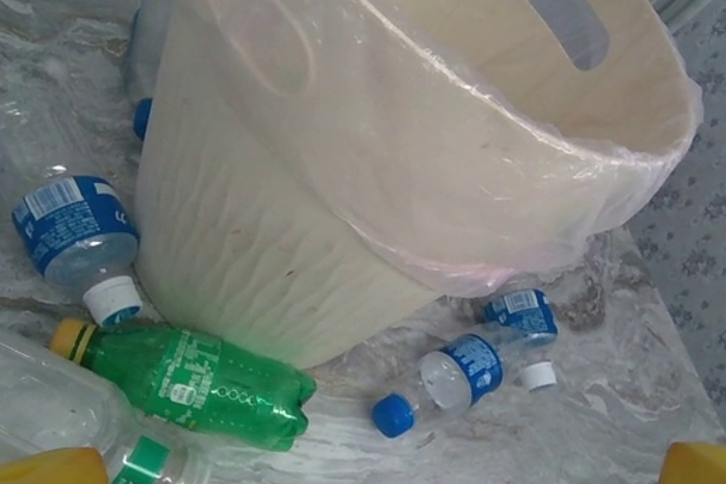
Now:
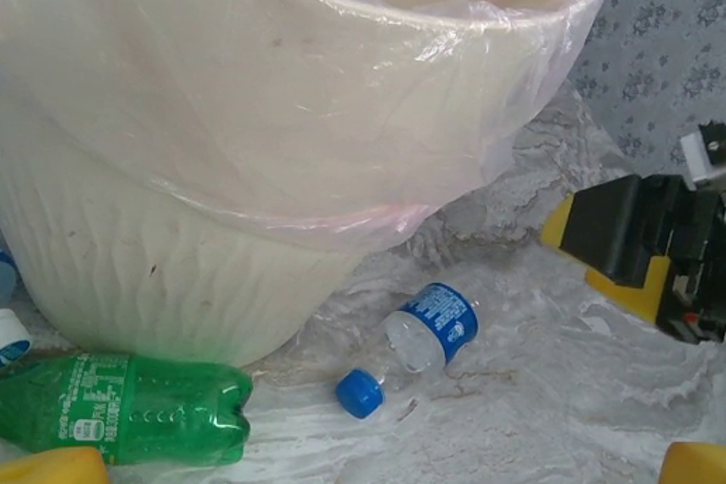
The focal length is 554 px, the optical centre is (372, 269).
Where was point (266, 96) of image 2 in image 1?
[463, 177]
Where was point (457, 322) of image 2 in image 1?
[487, 372]
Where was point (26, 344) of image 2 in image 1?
[136, 309]
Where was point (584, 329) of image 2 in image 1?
[585, 405]
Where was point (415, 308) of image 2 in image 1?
[453, 352]
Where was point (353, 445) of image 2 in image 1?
[377, 460]
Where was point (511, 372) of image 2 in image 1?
[517, 427]
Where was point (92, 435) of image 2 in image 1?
[184, 399]
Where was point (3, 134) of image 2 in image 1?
[225, 149]
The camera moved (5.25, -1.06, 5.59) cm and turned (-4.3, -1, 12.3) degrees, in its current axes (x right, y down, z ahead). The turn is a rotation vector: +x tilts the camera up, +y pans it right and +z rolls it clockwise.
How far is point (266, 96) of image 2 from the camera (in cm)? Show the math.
Match in image 1: (463, 177)
Lens distortion: small
With the camera's turn undone = (463, 177) rotated by (4.3, 1, -12.3) degrees = (448, 115)
Disparity in x = 448 − 266 = 182 px
Pixels from centre = 448 − 372 = 76 px
Depth = (focal length × move right − pixels from centre × move ahead) ÷ disparity = (554 × 5.25 − 76 × 5.59) ÷ 182 = (2908.5 − 424.84) ÷ 182 = 2483.66 ÷ 182 = 13.6 cm
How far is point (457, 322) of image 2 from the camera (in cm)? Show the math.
Match in image 1: (487, 372)
Lens distortion: small
With the camera's turn undone = (487, 372) rotated by (4.3, 1, -12.3) degrees = (511, 303)
Disparity in x = 511 − 457 = 54 px
Pixels from centre = 511 − 372 = 139 px
Depth = (focal length × move right − pixels from centre × move ahead) ÷ disparity = (554 × 5.25 − 139 × 5.59) ÷ 54 = (2908.5 − 777.01) ÷ 54 = 2131.49 ÷ 54 = 39.5 cm
